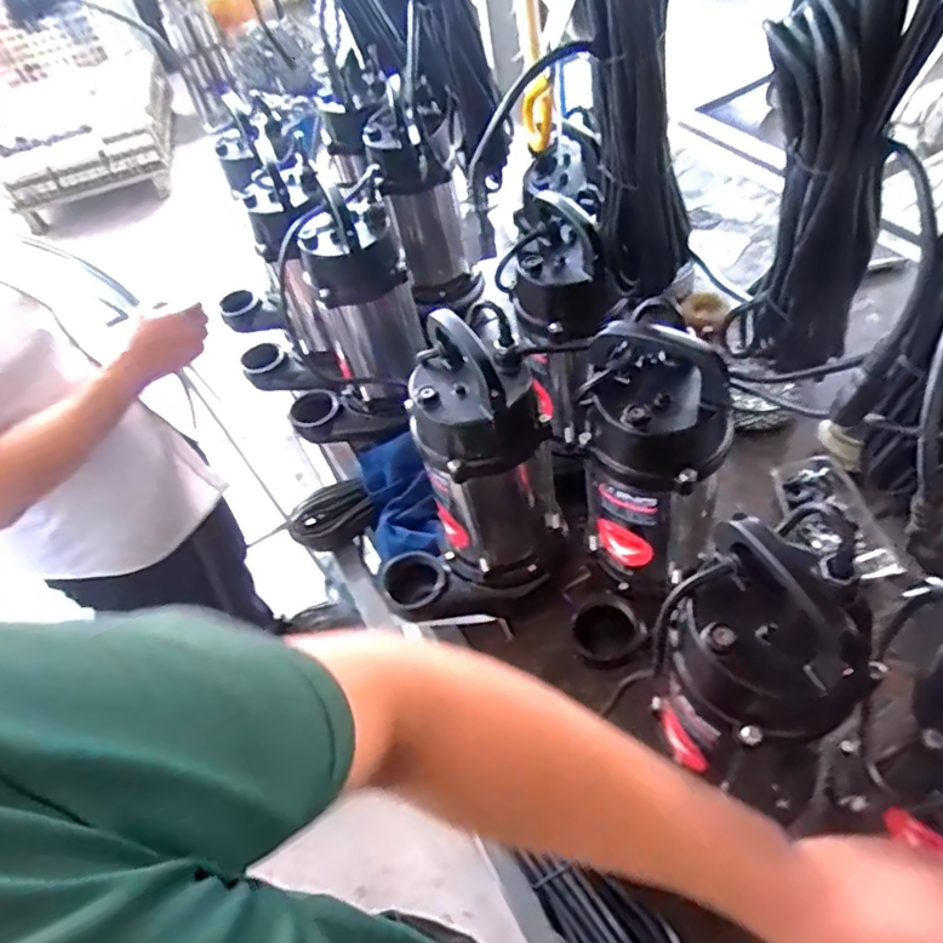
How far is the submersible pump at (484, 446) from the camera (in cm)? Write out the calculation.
Edge pixels: (459, 316), (415, 622)
True span: about 32.1 cm
Span in pixels = sqrt((459 - 415)^2 + (622 - 316)^2) = 309 px
Focal length: about 690 px
Depth = focal length * true span / span in pixels = 690 * 32.1 / 309 = 71.7 cm
